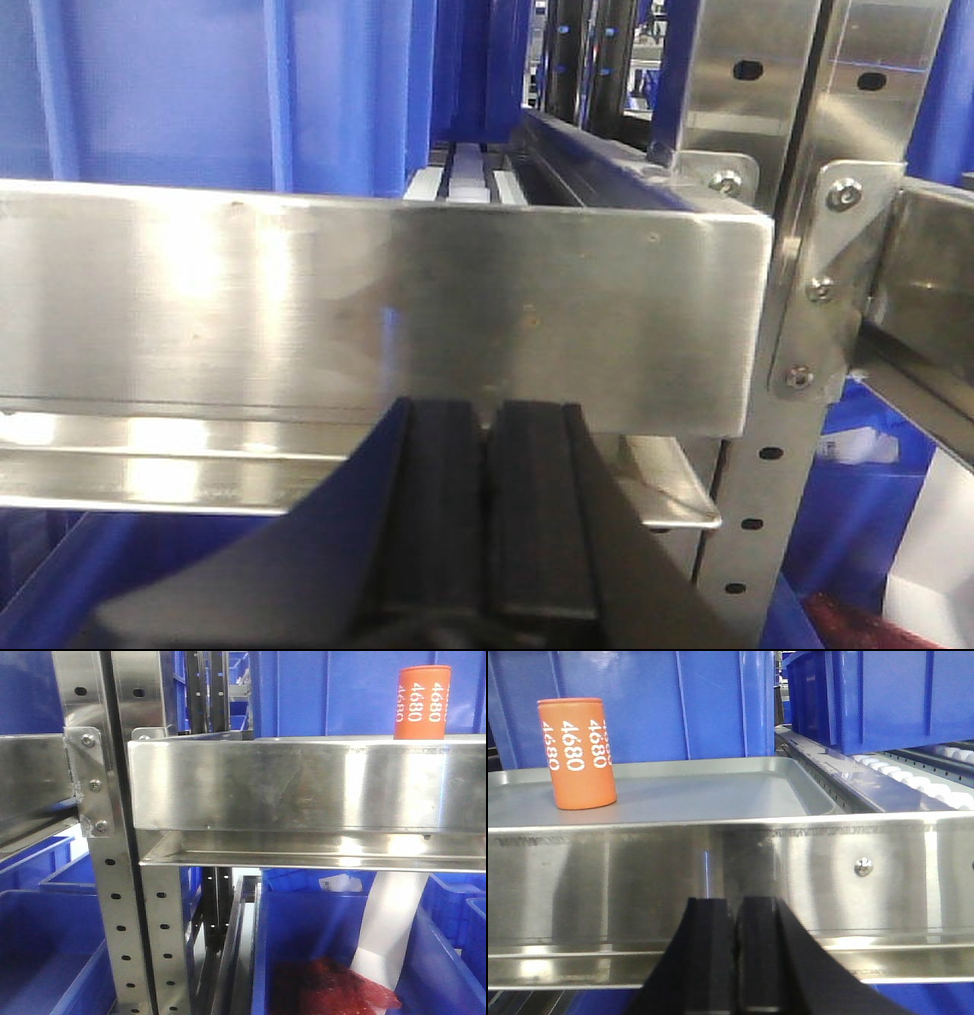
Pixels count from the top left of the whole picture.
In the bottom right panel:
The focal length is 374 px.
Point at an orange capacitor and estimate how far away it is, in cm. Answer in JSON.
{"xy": [576, 754], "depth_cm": 27.8}
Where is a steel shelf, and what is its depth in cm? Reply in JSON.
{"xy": [731, 871], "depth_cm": 20.2}
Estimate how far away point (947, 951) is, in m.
0.202
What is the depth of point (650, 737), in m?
0.438
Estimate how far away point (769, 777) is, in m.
0.394
